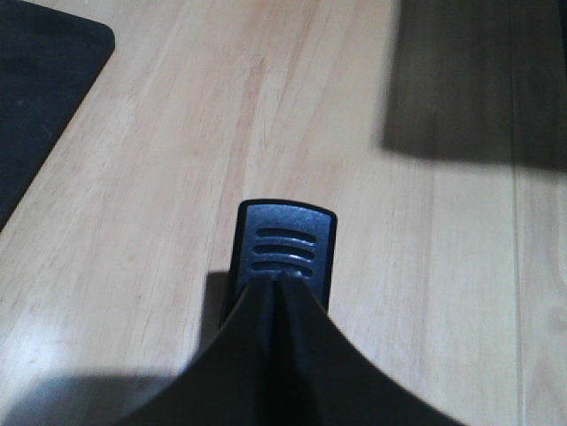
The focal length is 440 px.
**Next: the spot at pixel (285, 98) or the stapler at (288, 232), which is closer to the camera?
(1) the spot at pixel (285, 98)
(2) the stapler at (288, 232)**
2

**Which one is farther, camera-wise: the spot at pixel (298, 108) or the spot at pixel (214, 269)?
(1) the spot at pixel (298, 108)
(2) the spot at pixel (214, 269)**
1

**Tell me how far into the scene the spot at pixel (411, 187) sits, measured from the camera.
(1) 12.8 cm
(2) 6.8 cm
(3) 24.0 cm**
3

**Tell which is farther away: the spot at pixel (391, 351) or the spot at pixel (63, 89).
(1) the spot at pixel (63, 89)
(2) the spot at pixel (391, 351)**
1

**What's the depth to the spot at pixel (25, 177)?
(1) 36.2 cm
(2) 21.3 cm**
2

